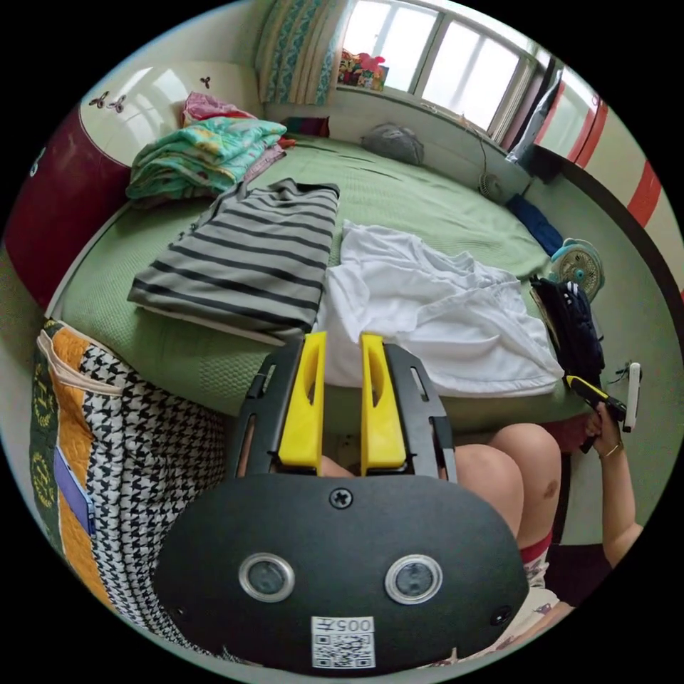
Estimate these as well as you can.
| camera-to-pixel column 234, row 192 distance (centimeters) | 29.7 |
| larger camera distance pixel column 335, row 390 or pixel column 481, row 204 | pixel column 481, row 204 |
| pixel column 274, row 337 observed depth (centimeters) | 23.4 |
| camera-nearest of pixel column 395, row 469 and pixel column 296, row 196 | pixel column 395, row 469 |
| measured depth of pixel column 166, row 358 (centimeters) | 20.2 |
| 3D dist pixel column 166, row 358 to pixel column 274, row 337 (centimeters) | 15.9 |
